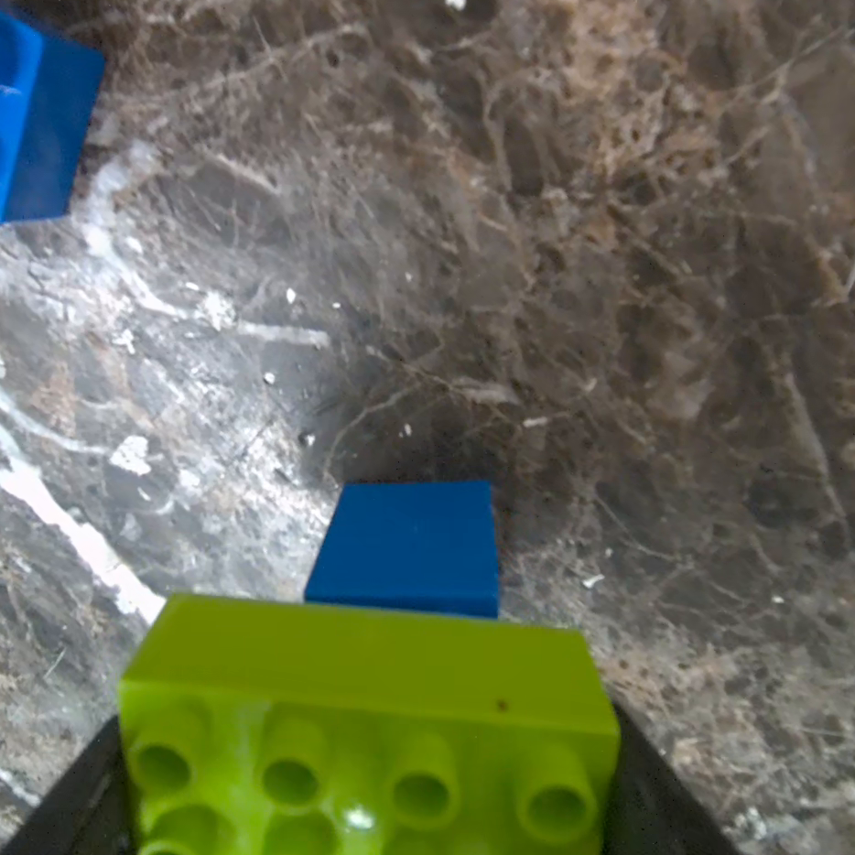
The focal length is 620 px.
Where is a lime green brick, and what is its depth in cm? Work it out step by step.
Pixel: (369, 754)
Endpoints: (123, 737), (608, 791)
Size in pixels = sqrt((608 - 123)^2 + (791 - 737)^2) = 488 px
Physical size ≈ 6.2 cm
Depth = focal length * physical size / size in pixels = 620 * 6.2 / 488 = 7.9 cm
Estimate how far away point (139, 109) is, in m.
0.120
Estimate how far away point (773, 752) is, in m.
0.140
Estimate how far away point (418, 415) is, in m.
0.130
